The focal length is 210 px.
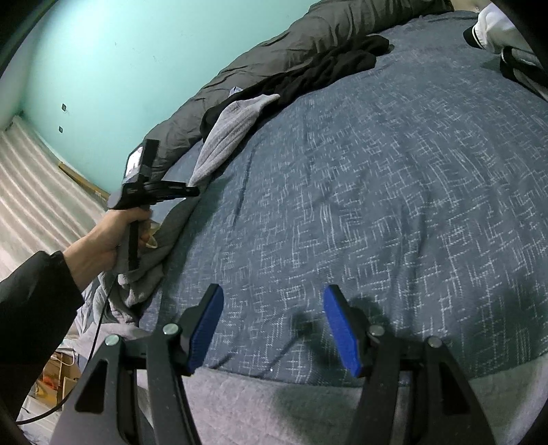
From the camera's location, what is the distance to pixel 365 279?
0.427 ft

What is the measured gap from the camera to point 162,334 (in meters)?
0.070

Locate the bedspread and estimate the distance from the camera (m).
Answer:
(394, 205), 0.139 m

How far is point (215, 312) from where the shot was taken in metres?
0.102

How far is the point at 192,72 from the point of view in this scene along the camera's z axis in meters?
0.805

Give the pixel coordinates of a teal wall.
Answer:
[120,68]

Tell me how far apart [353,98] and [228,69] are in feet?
2.485

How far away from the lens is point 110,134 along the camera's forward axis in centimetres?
108.5

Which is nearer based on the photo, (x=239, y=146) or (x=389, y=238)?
(x=389, y=238)

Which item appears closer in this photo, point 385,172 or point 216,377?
point 216,377

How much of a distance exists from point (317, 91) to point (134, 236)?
0.441m

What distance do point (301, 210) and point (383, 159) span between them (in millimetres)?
94

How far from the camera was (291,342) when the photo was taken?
0.455 feet

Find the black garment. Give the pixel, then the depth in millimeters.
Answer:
[325,68], 342 millimeters

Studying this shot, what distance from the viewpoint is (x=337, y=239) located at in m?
0.161

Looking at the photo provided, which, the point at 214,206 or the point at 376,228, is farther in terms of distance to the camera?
the point at 214,206

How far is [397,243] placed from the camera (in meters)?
0.126

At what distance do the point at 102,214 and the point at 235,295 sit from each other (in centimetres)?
200.0

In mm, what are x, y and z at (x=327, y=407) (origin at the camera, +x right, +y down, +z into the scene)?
(29, 93, 84)

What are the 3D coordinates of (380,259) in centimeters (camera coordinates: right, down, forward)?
(7.2, 1.6, 13.0)
